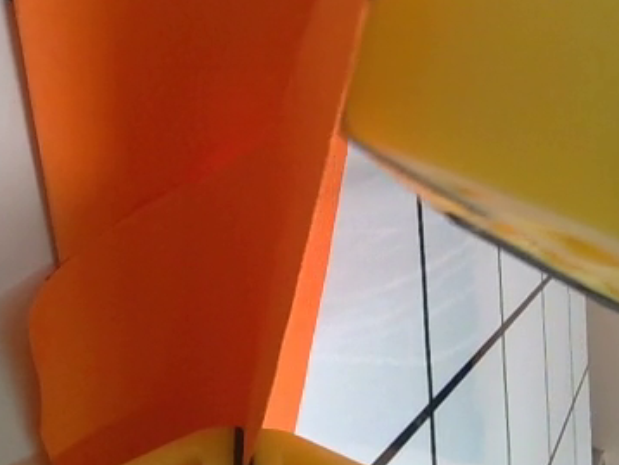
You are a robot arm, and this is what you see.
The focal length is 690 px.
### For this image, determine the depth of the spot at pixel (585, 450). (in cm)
~53.9 cm.

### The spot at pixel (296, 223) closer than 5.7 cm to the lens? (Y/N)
N.

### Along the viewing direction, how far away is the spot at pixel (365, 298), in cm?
~17.0 cm.

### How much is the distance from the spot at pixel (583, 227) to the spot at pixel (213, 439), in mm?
~50 mm.

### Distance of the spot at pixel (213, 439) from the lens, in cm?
~8.6 cm.

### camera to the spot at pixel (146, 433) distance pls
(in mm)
~90 mm.

